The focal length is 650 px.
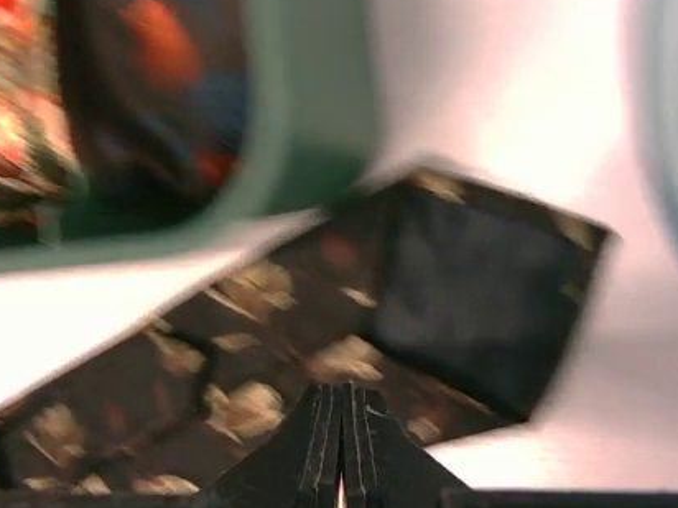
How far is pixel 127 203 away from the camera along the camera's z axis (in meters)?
0.155

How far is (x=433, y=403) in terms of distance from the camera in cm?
18.7

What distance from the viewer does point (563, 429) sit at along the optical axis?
0.177 metres

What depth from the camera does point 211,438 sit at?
0.218 metres

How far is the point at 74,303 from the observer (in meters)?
0.243

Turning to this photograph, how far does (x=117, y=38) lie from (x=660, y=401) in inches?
6.33

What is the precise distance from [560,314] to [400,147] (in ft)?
0.213

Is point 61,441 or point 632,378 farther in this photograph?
point 61,441

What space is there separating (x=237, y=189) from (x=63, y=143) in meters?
0.056

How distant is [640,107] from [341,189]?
0.080m

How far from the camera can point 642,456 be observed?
0.555 ft

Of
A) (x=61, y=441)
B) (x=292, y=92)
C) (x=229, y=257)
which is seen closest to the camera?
(x=292, y=92)

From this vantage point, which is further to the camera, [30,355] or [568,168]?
[30,355]

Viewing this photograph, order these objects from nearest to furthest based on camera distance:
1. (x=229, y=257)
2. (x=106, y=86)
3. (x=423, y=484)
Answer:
(x=423, y=484)
(x=106, y=86)
(x=229, y=257)

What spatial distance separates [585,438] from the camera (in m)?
0.175

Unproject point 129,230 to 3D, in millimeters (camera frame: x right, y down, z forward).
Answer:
(-50, -5, 155)

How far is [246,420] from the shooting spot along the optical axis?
0.700 ft

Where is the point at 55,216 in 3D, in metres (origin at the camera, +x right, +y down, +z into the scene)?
(-0.062, -0.008, 0.141)

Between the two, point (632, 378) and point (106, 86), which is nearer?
point (106, 86)

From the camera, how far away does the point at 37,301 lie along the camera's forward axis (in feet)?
0.822

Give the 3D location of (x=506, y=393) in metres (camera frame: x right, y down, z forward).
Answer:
(0.047, 0.040, 0.181)

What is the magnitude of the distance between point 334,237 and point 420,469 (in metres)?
0.114

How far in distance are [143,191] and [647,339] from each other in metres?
0.133
